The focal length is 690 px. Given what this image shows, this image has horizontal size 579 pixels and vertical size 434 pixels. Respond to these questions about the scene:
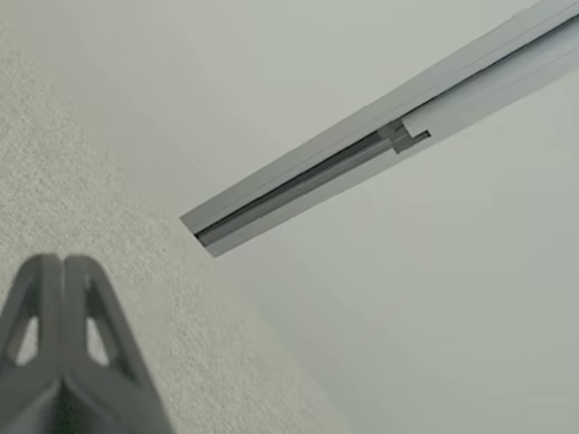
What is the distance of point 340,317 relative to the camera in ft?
2.82

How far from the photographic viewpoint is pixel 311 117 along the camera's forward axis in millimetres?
727

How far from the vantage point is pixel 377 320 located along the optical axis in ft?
2.83

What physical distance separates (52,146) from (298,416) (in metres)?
0.22

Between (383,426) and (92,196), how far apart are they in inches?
27.88

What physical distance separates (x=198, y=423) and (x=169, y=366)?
27 mm

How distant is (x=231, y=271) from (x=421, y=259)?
0.674 ft

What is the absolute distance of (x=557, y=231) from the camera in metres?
0.81

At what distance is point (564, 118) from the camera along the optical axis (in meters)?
0.75

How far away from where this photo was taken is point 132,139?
718 millimetres

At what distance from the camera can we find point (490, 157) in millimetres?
770

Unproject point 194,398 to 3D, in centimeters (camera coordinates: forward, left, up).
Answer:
(30.7, 4.2, -8.2)

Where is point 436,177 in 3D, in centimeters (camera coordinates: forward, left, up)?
(77.6, -14.3, 4.1)

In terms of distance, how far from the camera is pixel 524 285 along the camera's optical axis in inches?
33.30

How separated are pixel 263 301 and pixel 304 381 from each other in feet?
1.22

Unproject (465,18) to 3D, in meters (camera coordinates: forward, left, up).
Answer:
(0.693, -0.152, 0.180)

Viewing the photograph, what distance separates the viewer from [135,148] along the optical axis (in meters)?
0.72
